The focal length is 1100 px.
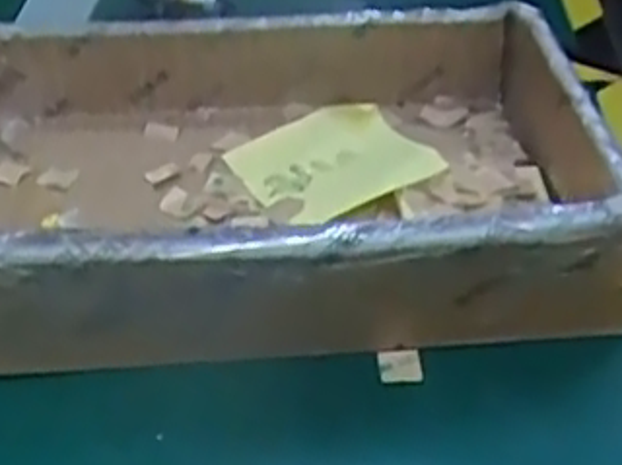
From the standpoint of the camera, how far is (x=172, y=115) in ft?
1.733

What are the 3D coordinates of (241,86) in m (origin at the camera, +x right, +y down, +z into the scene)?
(-0.033, -0.070, 0.535)

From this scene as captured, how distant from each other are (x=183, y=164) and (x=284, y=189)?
0.051 meters

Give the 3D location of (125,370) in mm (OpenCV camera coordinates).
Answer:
(-67, 50, 405)

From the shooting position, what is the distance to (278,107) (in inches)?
20.97

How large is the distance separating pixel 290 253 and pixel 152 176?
0.451ft

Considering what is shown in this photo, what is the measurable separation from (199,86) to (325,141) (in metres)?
0.073

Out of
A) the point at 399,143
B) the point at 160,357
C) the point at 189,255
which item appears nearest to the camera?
the point at 189,255

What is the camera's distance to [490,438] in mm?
400

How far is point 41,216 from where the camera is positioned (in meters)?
0.454

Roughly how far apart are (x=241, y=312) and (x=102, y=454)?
2.62 inches

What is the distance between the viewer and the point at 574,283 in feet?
1.317

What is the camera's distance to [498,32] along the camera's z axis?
0.520 metres

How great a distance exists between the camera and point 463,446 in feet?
1.280

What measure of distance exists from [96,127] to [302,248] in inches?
7.51

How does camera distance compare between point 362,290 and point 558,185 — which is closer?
point 362,290

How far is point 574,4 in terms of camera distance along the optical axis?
682 mm

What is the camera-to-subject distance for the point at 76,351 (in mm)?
398

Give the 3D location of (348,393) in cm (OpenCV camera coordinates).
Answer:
(1.4, 5.8, 40.0)

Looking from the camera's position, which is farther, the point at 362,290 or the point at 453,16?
the point at 453,16

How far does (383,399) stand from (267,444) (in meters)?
0.051

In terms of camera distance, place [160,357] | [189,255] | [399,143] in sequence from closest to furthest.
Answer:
1. [189,255]
2. [160,357]
3. [399,143]

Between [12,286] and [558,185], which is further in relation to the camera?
[558,185]
